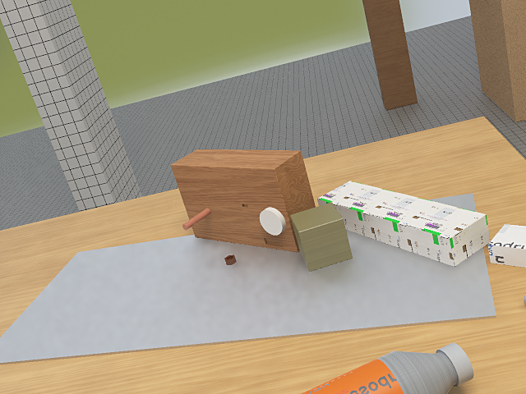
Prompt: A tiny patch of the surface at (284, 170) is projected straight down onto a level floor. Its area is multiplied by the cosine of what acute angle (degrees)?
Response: 90

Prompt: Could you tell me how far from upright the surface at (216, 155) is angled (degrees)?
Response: 90

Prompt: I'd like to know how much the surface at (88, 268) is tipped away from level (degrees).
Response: 0

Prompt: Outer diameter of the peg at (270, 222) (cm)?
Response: 3.4

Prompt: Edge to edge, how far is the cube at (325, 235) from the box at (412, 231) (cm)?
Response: 2.0

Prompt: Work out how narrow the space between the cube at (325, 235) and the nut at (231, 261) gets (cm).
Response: 8.2

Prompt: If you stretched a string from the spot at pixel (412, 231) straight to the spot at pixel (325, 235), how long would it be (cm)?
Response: 9.6

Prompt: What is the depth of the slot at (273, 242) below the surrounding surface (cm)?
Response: 0.3

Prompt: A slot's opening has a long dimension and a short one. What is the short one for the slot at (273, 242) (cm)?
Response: 0.9

